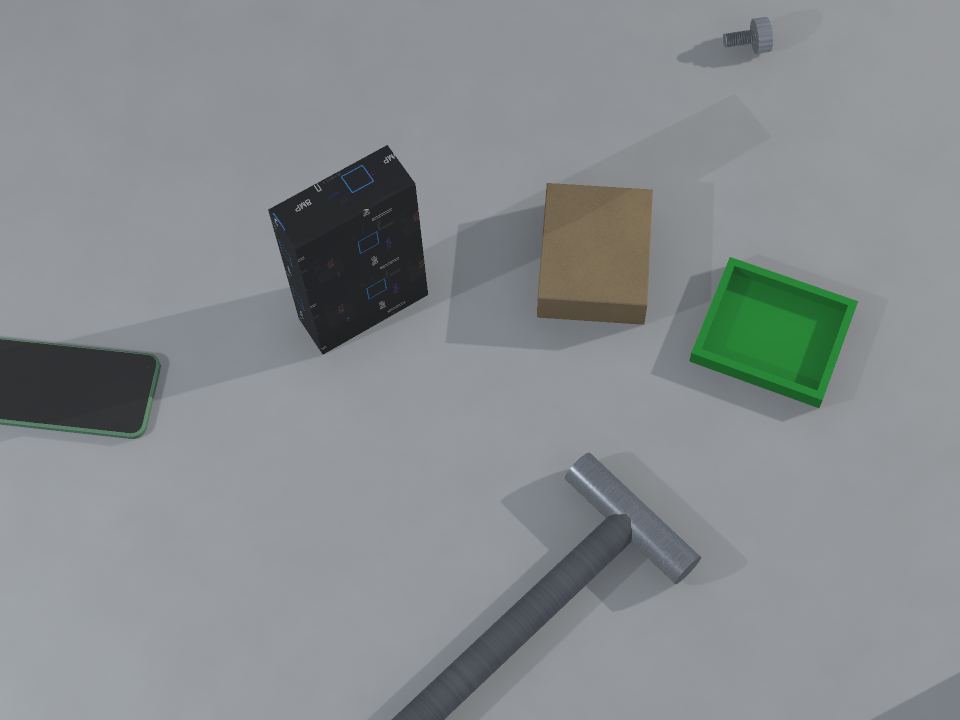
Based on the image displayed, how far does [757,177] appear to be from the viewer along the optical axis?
4.201 feet

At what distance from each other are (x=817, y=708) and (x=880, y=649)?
0.206ft

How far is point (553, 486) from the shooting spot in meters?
1.173

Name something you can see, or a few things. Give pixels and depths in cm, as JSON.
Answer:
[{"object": "bolt", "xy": [753, 36], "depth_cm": 131.7}, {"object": "hammer", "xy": [560, 585], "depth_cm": 111.5}]

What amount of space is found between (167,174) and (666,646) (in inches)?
21.58

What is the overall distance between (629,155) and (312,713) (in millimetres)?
508

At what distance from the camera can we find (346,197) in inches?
42.84

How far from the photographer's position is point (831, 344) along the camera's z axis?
47.75 inches

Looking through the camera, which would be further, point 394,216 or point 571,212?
point 571,212

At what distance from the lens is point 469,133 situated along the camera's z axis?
1.305 metres

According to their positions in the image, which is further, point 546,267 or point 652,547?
point 546,267

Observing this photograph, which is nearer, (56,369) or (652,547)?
(652,547)

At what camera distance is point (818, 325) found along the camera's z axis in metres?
1.220

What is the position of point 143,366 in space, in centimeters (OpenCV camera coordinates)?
(-25.5, 0.5, 121.3)

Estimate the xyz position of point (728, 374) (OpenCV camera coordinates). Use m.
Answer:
(0.187, 0.011, 1.206)

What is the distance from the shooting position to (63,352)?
1220 millimetres

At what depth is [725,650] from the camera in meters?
1.118

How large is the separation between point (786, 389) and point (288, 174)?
0.432 meters
